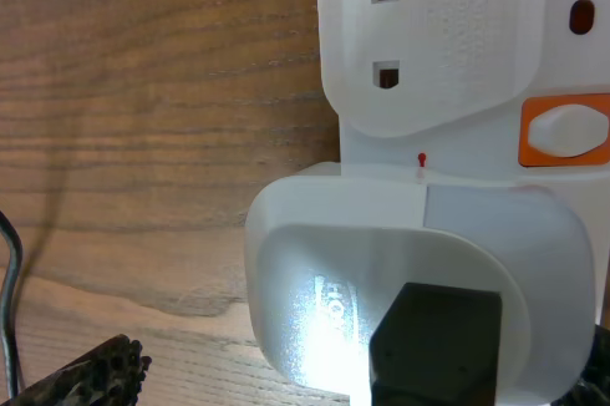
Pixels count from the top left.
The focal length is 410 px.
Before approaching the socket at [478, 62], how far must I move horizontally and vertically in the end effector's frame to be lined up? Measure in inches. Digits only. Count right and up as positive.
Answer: (+1.3, +2.5)
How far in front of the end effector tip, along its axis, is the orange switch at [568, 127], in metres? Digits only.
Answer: 0.015
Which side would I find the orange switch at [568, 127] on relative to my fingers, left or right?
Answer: right
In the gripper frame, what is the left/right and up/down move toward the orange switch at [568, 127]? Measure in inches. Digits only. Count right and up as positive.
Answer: (+2.1, +2.0)
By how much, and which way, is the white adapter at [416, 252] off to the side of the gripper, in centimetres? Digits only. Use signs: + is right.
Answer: +1.6
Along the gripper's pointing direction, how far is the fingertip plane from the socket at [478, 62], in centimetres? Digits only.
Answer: 1.8
